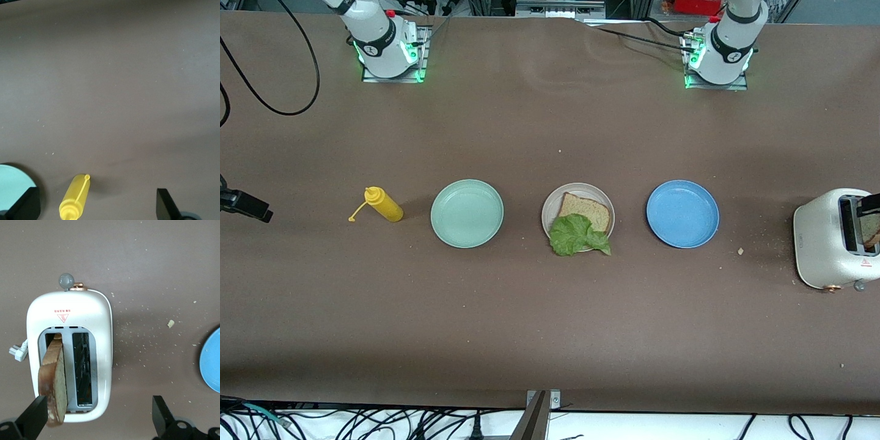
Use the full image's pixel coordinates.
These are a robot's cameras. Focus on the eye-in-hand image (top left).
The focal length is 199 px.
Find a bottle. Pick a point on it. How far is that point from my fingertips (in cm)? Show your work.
Where the fingertips would meet: pixel (100, 192), depth: about 16.4 cm
Bottle: pixel (74, 199), depth: about 40.1 cm
Forward = object depth - fingertip depth = 40.1 - 16.4 = 23.7 cm
Right of the fingertips: about -6.7 cm
Down from the fingertips: about 10.0 cm
Straight-line distance = sqrt(forward^2 + right^2 + down^2) = sqrt(23.7^2 + (-6.7)^2 + 10.0^2) = 26.6 cm
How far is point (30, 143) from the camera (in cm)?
52.3
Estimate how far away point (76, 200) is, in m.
0.398
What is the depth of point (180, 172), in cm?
53.0
